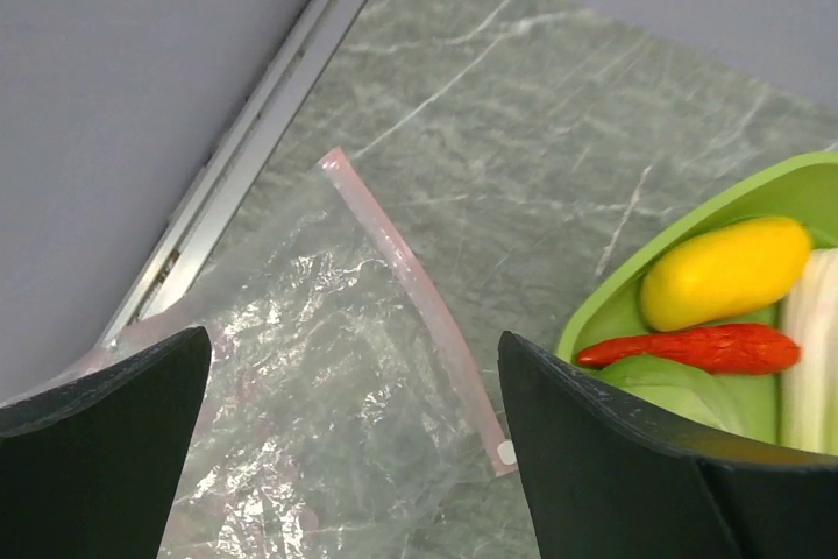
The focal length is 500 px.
Is the fingertip distance to the lime-green tray near column 811, row 189 shorter than 20 cm? Answer in JSON. -> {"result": false}
